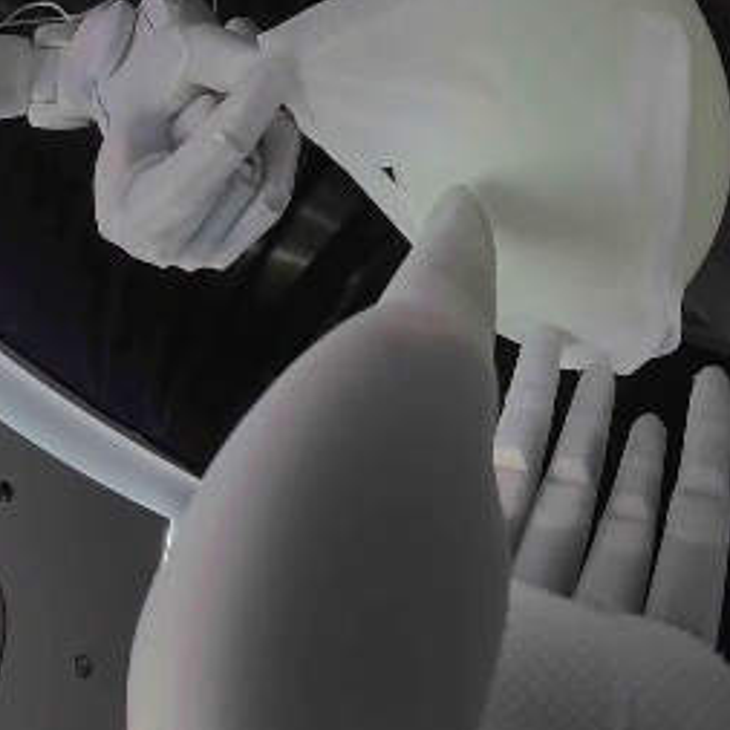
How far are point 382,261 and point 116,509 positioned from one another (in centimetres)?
110.6

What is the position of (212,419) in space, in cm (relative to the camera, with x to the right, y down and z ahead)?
(-59.1, 16.4, 144.9)

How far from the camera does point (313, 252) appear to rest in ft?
4.149

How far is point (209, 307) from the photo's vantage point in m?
1.246

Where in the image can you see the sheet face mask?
(555, 122)

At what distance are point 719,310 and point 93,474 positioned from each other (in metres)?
1.524

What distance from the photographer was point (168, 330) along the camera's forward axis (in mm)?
1234

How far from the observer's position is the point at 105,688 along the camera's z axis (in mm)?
876

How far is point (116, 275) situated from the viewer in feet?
3.537

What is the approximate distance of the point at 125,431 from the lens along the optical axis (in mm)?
1322

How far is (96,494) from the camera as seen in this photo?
111.5 centimetres

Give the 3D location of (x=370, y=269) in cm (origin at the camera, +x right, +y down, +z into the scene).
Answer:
(1.6, -24.2, 123.1)

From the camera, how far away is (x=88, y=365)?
3.843ft
